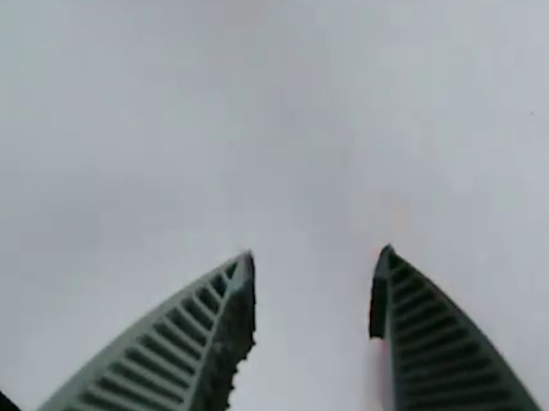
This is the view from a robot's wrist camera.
From the viewpoint of this shot, is point x=96, y=371 under 22 centimetres away? yes
Give me the depth of point x=498, y=36. Answer in centimetres. A rough figure will do. Digits only. 20
If I'm looking through this camera, how far away is point x=526, y=35, in centimetres? A rough figure will do. Digits only. 20
the depth at point x=209, y=249, in centimetres? A rough figure will do. Digits only. 23
How far away does point x=49, y=267 sit from the point where this was shot, in centimetres? A rough figure will do. Digits only. 25
What's the distance from my viewpoint to point x=277, y=410, in centimetres? A rough figure will do. Digits only. 24
